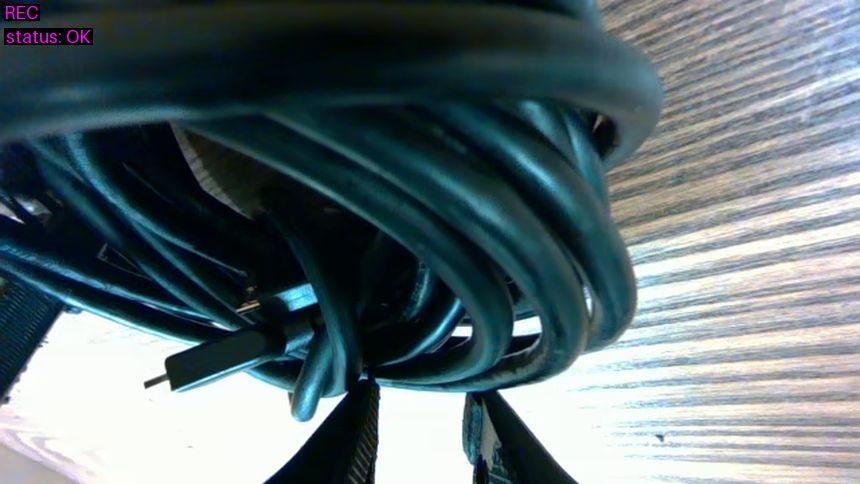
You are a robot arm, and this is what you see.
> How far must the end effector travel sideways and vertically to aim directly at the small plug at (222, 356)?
42 millimetres to the left, then 11 millimetres up
